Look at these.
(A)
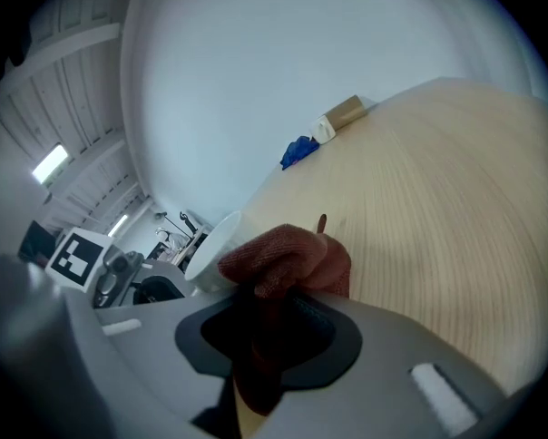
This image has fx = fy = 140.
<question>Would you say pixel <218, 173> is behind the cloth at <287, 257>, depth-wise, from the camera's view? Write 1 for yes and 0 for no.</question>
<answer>1</answer>
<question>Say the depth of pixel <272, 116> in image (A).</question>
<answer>0.662 m</answer>
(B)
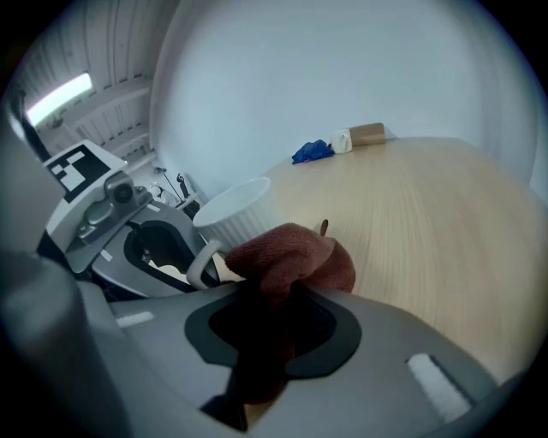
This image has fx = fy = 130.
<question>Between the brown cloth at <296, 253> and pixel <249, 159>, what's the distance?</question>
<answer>1.145 m</answer>
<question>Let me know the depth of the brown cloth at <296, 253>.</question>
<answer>0.083 m</answer>
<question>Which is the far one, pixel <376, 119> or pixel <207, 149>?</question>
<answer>pixel <207, 149></answer>
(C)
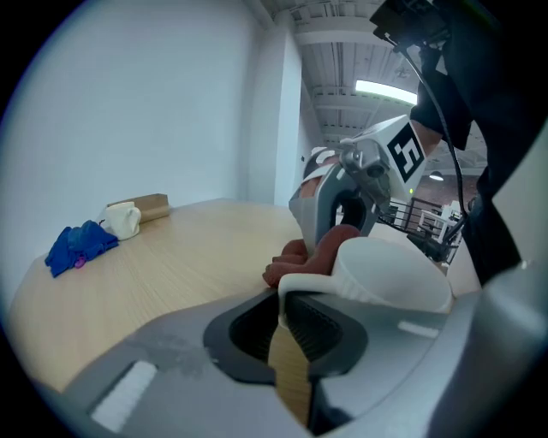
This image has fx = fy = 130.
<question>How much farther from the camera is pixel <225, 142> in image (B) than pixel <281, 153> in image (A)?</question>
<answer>0.243 m</answer>
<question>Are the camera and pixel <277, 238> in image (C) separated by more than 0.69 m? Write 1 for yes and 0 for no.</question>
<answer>0</answer>
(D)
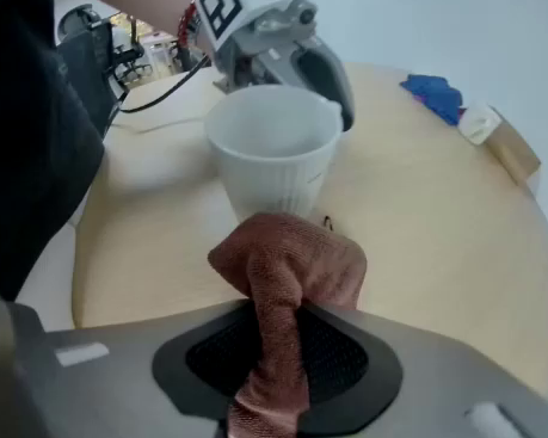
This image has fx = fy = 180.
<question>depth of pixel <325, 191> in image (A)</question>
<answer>0.248 m</answer>
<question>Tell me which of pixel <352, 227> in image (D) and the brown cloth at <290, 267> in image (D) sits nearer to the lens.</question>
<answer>the brown cloth at <290, 267> in image (D)</answer>
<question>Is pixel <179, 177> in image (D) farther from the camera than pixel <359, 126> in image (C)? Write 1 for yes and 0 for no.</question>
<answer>0</answer>
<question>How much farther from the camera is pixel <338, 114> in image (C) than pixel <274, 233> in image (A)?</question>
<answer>2.746 m</answer>
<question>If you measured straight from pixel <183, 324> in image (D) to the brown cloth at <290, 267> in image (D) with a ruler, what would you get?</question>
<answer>0.058 m</answer>
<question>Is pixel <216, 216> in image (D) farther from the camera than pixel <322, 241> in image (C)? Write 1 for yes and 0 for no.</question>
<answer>1</answer>
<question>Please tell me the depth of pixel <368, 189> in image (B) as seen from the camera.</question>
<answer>0.213 m</answer>
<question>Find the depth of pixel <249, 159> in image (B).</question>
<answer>1.066 m</answer>
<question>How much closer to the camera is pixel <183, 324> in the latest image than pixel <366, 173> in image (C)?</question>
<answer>0.042 m</answer>
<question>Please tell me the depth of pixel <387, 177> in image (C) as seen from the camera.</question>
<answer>0.118 m</answer>
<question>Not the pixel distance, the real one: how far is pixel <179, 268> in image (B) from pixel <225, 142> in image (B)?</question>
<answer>1.283 m</answer>
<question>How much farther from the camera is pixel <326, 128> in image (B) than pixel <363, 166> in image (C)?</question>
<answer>0.500 m</answer>
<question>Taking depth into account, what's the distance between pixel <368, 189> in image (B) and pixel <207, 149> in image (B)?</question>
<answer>1.598 m</answer>
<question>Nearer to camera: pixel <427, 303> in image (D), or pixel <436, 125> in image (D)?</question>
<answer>pixel <427, 303> in image (D)</answer>
